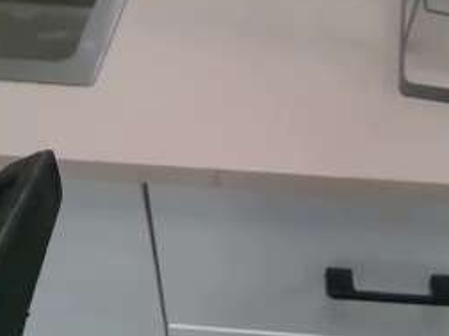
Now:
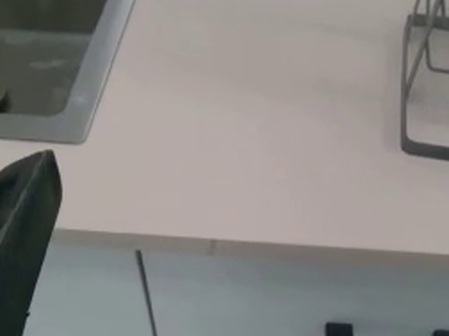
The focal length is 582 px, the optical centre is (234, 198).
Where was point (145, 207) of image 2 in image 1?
[152, 142]
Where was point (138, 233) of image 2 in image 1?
[144, 164]
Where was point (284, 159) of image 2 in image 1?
[285, 100]
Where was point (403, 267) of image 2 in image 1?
[401, 200]
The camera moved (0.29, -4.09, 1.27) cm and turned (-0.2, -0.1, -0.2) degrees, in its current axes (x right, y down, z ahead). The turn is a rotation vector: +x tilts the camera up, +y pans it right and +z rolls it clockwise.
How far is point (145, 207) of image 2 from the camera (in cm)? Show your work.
In image 1: (152, 142)
Lens distortion: small
Without the rotation = (152, 142) rotated by (0.2, 0.1, 0.2) degrees = (153, 140)
Shift in y = 140 − 207 = -67 px
Pixels from centre = 140 − 198 = -58 px
Depth = (focal length × move down − pixels from centre × move ahead) ÷ shift = (582 × (-4.09) − (-58) × 1.27) ÷ (-67) = (-2380.38 − (-73.66)) ÷ (-67) = -2306.72 ÷ (-67) = 34.4 cm
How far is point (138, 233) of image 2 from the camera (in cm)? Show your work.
In image 1: (144, 164)
Lens distortion: small
Without the rotation = (144, 164) rotated by (0.2, 0.1, 0.2) degrees = (145, 162)
Shift in y = 162 − 233 = -71 px
Pixels from centre = 162 − 198 = -36 px
Depth = (focal length × move down − pixels from centre × move ahead) ÷ shift = (582 × (-4.09) − (-36) × 1.27) ÷ (-71) = (-2380.38 − (-45.72)) ÷ (-71) = -2334.66 ÷ (-71) = 32.9 cm
